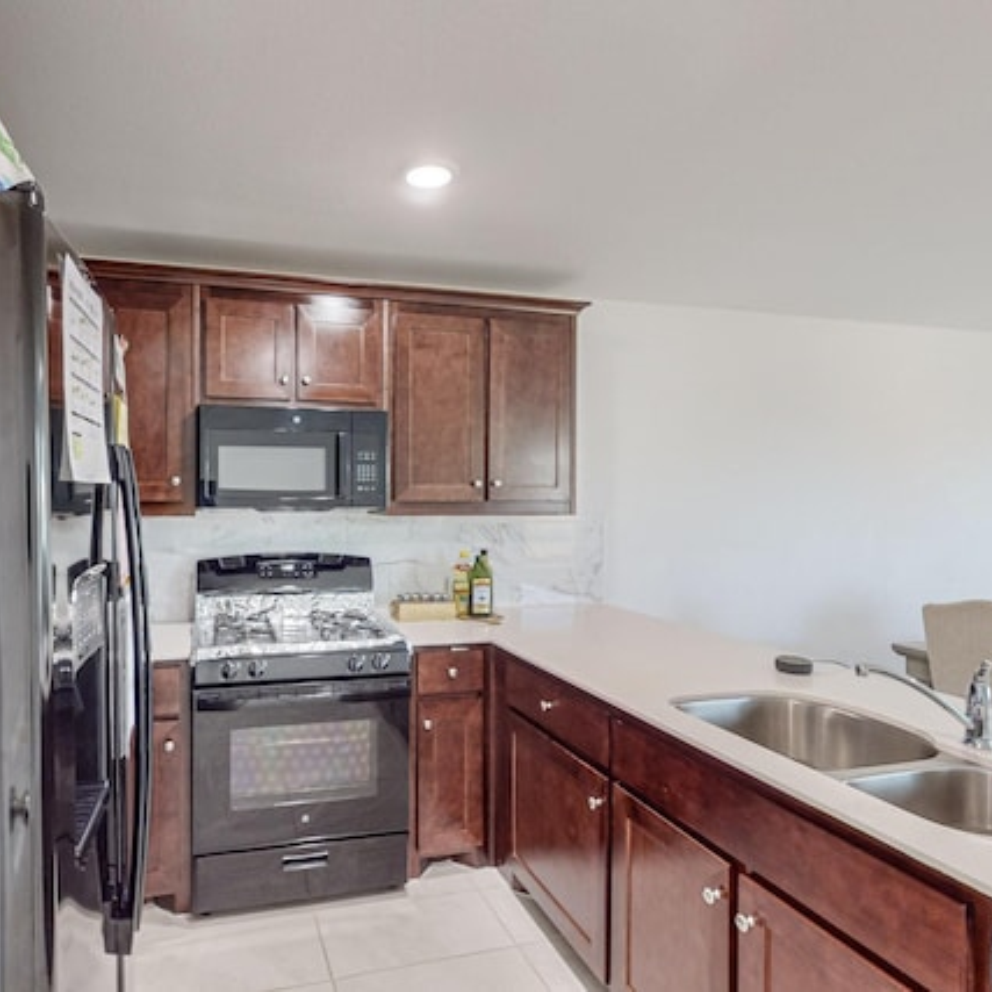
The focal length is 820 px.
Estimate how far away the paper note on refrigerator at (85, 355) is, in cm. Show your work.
Edge pixels: (75, 258), (76, 484)
Actual span ≈ 32.1 cm
Span in the image = √((76 − 75)² + (484 − 258)²) = 226 px
Depth = focal length × actual span / span in the image = 820 × 32.1 / 226 = 116.5 cm
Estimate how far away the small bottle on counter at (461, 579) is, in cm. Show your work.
Edge pixels: (462, 548), (458, 618)
Actual span ≈ 29.0 cm
Span in the image = √((462 − 458)² + (618 − 548)²) = 70 px
Depth = focal length × actual span / span in the image = 820 × 29.0 / 70 = 339.7 cm
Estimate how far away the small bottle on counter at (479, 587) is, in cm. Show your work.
Edge pixels: (480, 548), (480, 617)
Actual span ≈ 27.8 cm
Span in the image = 617 − 548 = 69 px
Depth = focal length × actual span / span in the image = 820 × 27.8 / 69 = 330.4 cm
